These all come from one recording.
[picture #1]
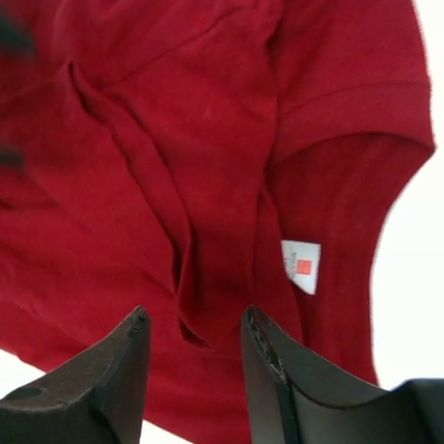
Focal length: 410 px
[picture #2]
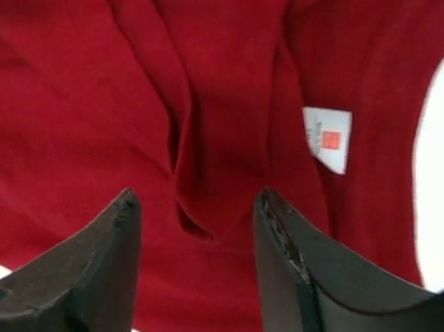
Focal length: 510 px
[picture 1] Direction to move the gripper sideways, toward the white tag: right.
